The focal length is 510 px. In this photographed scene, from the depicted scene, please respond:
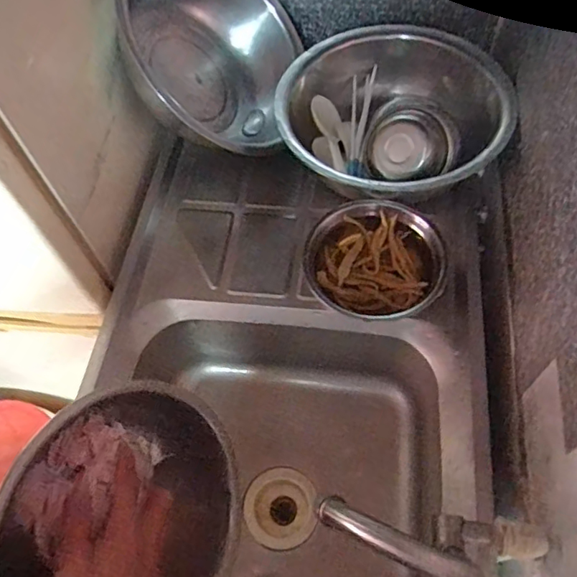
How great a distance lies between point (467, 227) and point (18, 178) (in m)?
0.585

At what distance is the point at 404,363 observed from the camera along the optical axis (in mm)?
762

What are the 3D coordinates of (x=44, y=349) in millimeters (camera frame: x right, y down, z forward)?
(-573, 144, 1211)

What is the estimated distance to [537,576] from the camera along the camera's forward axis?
50.5 cm

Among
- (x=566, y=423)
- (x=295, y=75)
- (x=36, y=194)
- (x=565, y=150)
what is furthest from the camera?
(x=295, y=75)

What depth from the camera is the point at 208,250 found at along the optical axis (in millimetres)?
767

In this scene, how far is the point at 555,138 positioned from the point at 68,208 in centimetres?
58.9

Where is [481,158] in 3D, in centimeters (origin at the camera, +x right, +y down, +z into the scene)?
(25.6, -17.2, 68.0)

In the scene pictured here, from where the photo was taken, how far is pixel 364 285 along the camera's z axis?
2.260 feet

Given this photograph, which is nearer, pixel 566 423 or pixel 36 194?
pixel 566 423

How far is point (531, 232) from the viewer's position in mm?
624

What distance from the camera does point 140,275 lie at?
743 millimetres

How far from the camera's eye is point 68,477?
470mm

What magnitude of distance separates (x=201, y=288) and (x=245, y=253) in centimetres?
8.4

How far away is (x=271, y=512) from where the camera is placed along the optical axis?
2.517 ft

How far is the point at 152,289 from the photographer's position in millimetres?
736

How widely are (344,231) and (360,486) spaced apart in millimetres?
385

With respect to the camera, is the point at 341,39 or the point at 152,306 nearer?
the point at 152,306

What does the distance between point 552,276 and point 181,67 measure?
0.639m

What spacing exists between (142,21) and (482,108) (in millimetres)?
519

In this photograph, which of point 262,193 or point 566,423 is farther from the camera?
point 262,193

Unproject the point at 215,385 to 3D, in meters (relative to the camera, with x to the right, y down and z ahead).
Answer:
(-0.116, 0.153, 0.818)

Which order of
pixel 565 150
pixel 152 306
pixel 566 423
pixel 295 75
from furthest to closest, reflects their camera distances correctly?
1. pixel 295 75
2. pixel 152 306
3. pixel 565 150
4. pixel 566 423
